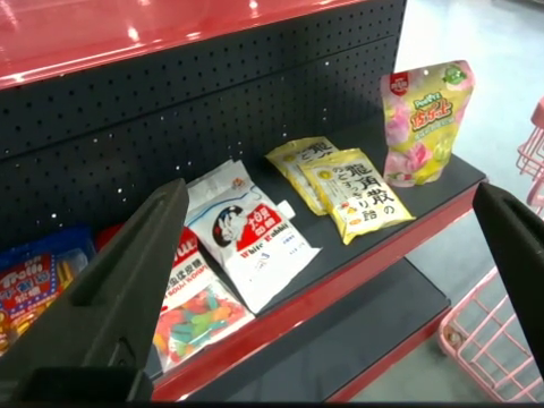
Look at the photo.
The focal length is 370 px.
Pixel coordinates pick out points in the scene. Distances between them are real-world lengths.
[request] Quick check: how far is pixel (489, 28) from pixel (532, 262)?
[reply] roughly 115.1in
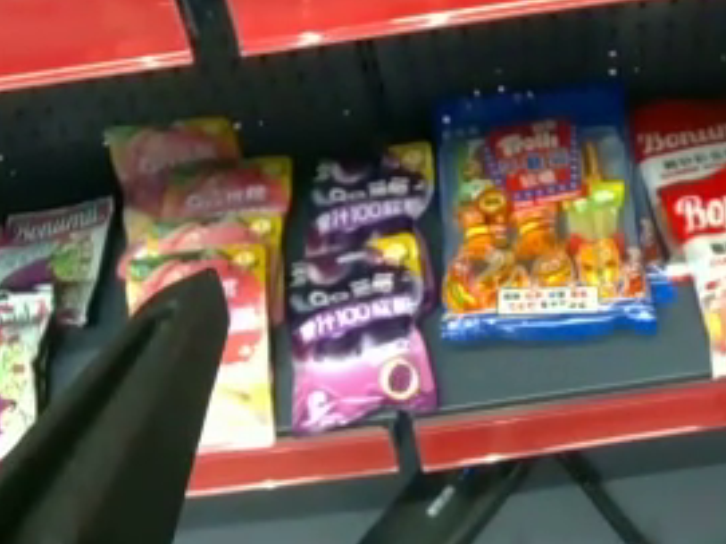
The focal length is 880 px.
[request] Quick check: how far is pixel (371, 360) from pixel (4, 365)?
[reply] roughly 11.4in
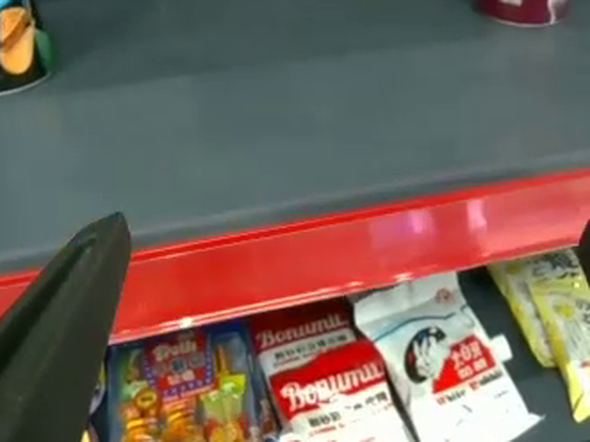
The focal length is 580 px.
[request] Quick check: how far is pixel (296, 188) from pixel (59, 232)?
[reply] roughly 4.2in
